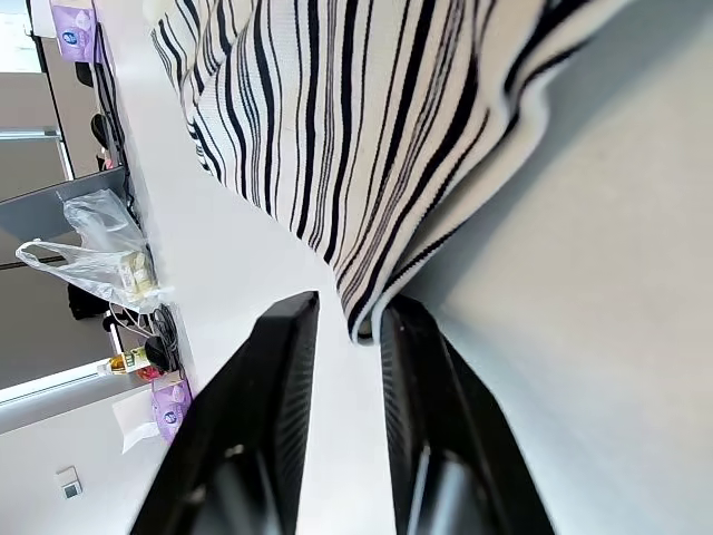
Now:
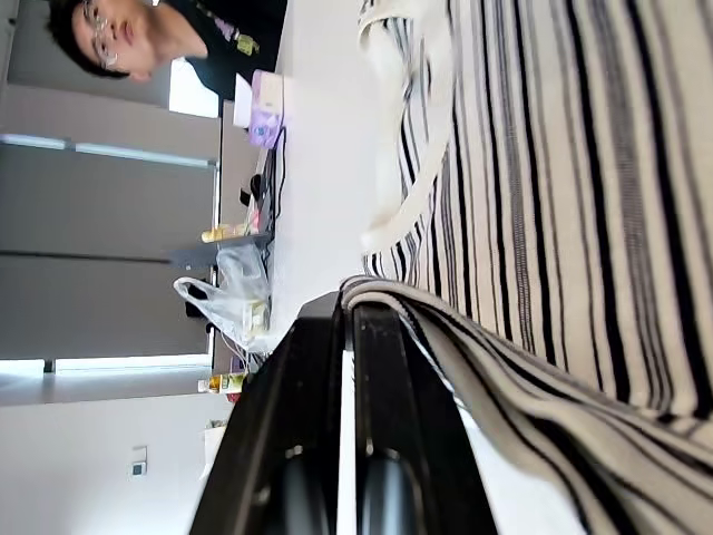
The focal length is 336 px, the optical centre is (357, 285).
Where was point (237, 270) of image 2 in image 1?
[96, 222]
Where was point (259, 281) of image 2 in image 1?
[127, 230]
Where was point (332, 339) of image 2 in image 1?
on the gripper
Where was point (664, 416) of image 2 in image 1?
on the gripper
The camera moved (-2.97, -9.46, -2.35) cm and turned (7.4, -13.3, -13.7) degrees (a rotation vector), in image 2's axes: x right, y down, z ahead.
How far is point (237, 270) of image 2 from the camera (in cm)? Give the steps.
Same point in image 1: (96, 222)
Lens distortion: small
Without the rotation = (96, 222) rotated by (-7.4, 13.3, 13.7) degrees = (221, 229)
Disparity in y = 229 − 270 = -41 px
Pixels from centre = 229 − 285 = -56 px
Depth = (focal length × move down − pixels from centre × move ahead) / disparity = (336 × (-9.46) − (-56) × (-2.35)) / (-41) = (-3178.56 − 131.6) / (-41) = -3310.16 / (-41) = 80.7 cm
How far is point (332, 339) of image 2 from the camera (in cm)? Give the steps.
Same point in image 1: it moves with the camera, so can't triangulate
Depth by eye ≈ 7.0 cm
